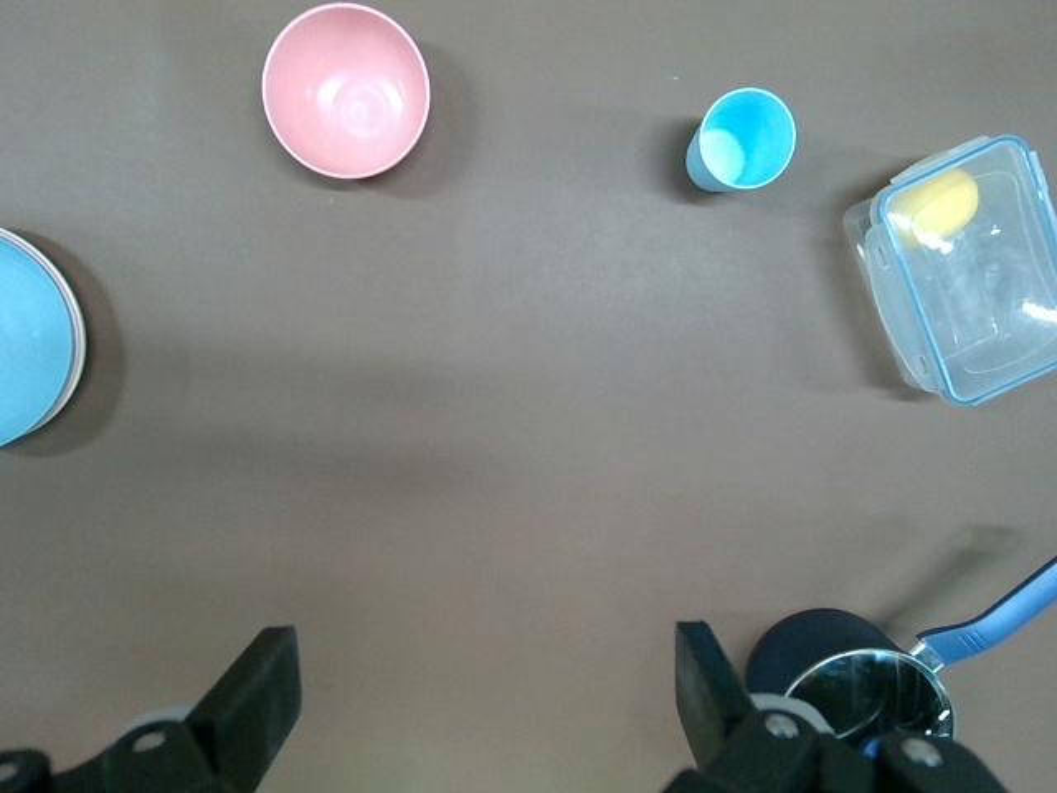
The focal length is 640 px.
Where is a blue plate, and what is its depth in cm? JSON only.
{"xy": [42, 326], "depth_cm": 55.7}
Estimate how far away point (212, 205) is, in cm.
57.5
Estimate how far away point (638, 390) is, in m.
0.611
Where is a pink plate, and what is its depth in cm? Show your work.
Pixel: (347, 78)
Edges: (263, 90), (428, 90)
Size in the image = 428 − 263 = 165 px
True size ≈ 13.6 cm
Depth = focal length × true size ÷ size in the image = 640 × 13.6 ÷ 165 = 52.8 cm
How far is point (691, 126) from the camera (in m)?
0.577
